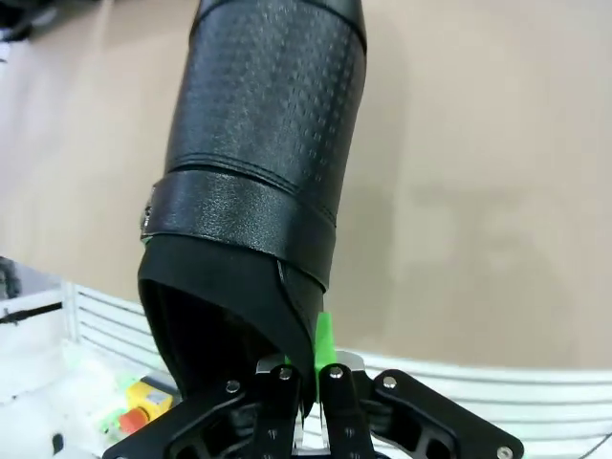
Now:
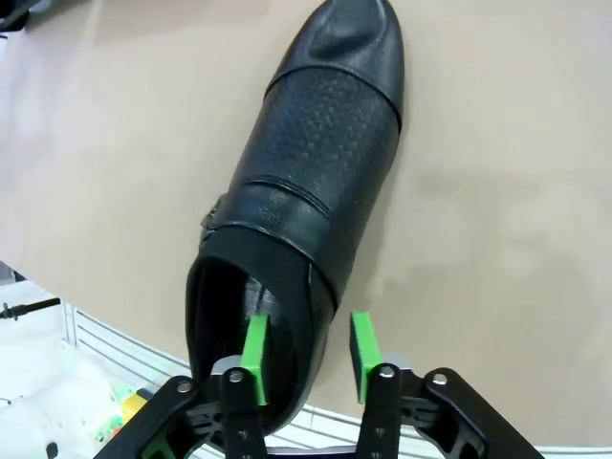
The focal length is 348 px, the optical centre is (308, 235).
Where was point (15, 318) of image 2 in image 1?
[16, 323]
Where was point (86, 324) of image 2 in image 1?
[89, 320]
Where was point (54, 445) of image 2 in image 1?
[59, 436]
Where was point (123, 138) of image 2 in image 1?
[134, 127]
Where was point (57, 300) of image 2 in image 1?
[58, 305]
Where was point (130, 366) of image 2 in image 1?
[133, 356]
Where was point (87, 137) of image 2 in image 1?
[98, 130]
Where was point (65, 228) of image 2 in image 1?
[76, 214]
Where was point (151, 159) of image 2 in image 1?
[161, 142]
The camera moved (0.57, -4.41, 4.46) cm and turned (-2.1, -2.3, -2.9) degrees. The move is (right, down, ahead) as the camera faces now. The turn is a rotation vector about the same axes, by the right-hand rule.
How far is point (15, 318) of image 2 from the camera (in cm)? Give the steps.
Same point in image 1: (16, 323)
Lens distortion: too large to triangulate
Depth by eye ≈ 63.0 cm
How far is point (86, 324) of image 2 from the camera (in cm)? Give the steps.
Same point in image 1: (89, 320)
Lens distortion: too large to triangulate
Depth by eye ≈ 53.2 cm
